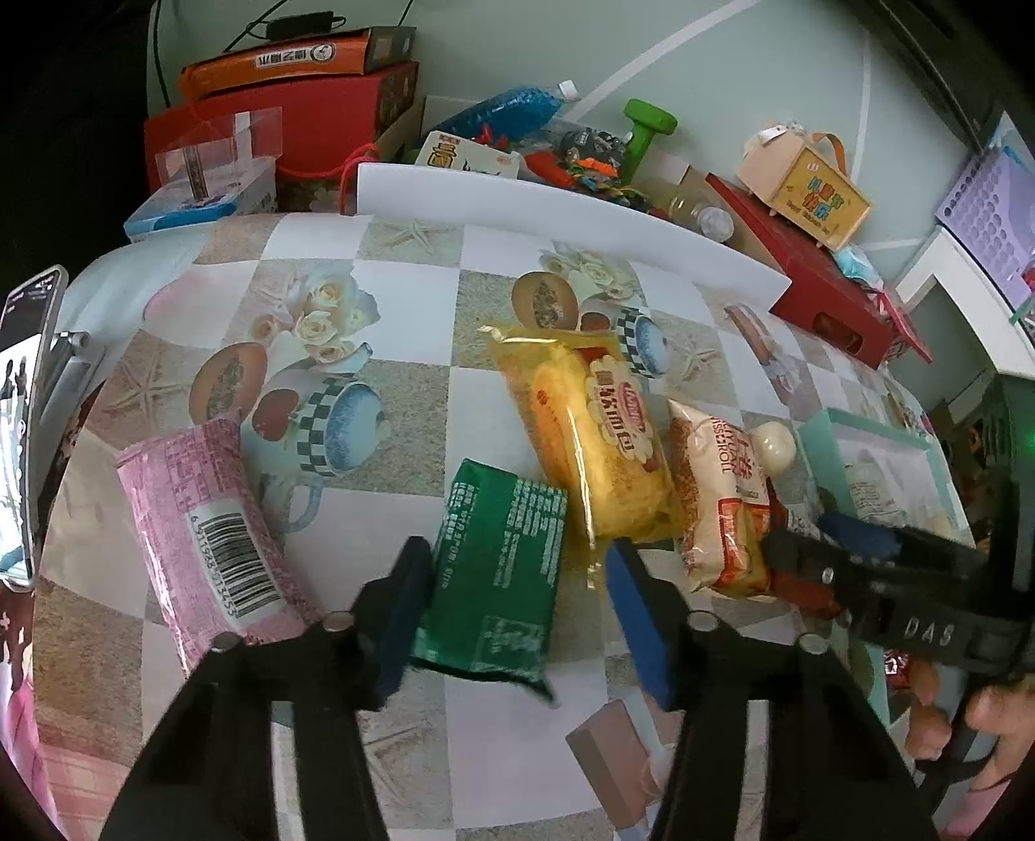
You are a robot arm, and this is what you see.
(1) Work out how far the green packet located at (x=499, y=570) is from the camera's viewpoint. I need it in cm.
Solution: 12.0cm
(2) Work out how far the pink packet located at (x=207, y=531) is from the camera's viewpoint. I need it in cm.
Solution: 9.1cm
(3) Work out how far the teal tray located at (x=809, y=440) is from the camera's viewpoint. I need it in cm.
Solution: 23.0cm
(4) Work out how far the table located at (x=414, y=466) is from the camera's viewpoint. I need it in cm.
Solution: 15.7cm
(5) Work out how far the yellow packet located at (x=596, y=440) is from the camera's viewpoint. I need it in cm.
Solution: 13.3cm
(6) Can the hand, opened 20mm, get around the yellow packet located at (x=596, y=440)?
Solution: no
